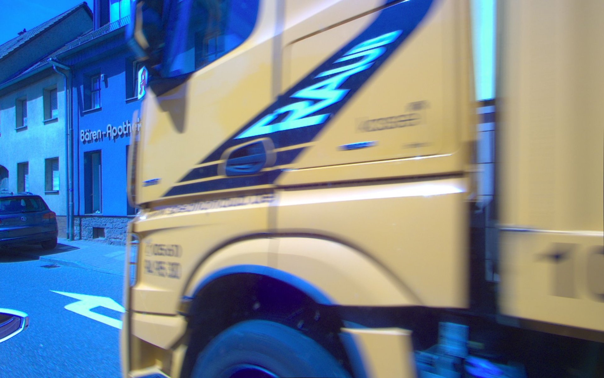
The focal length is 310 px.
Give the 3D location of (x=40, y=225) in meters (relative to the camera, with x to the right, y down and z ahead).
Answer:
(-7.25, 0.81, 8.54)

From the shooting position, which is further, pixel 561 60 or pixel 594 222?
pixel 561 60

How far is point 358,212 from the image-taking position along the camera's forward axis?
1570 millimetres

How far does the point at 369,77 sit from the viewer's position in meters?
1.27

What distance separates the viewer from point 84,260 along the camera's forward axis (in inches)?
304

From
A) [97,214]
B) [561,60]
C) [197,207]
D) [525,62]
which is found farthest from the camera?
[97,214]

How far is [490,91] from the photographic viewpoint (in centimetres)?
134

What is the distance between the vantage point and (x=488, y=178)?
1.30 meters

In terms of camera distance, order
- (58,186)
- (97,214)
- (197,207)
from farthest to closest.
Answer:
1. (58,186)
2. (97,214)
3. (197,207)

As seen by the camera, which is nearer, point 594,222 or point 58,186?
point 594,222

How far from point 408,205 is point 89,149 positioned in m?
12.2

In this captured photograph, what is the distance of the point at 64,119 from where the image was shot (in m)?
11.5

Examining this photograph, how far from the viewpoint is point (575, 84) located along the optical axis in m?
1.14

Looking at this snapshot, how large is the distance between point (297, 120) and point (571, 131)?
1.14 m

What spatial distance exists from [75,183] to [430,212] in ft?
42.4

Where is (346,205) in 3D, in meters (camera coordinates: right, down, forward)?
(0.23, 0.05, 1.61)

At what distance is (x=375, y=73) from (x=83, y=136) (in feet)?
41.0

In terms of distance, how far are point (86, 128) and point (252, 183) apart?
12.1 meters

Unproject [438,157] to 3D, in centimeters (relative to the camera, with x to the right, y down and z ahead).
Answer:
(51, -13, 115)

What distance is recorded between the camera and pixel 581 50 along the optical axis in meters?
1.11

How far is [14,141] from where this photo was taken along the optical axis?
13.6m

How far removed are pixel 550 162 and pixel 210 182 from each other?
151 centimetres

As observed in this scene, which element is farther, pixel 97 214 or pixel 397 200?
pixel 97 214
